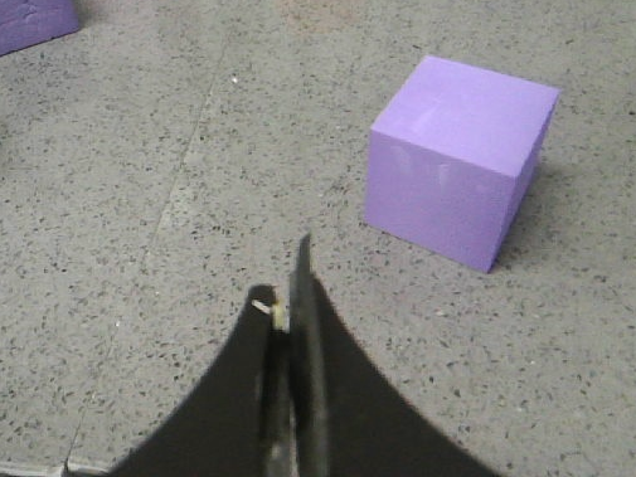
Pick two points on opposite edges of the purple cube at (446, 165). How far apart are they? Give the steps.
True size ≈ 8.1 cm
Endpoints: (422, 244), (478, 68)
Size in the image = √((478 − 422)² + (244 − 68)²) = 185 px
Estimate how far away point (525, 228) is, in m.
0.285
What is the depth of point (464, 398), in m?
0.230
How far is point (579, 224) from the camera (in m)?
0.285
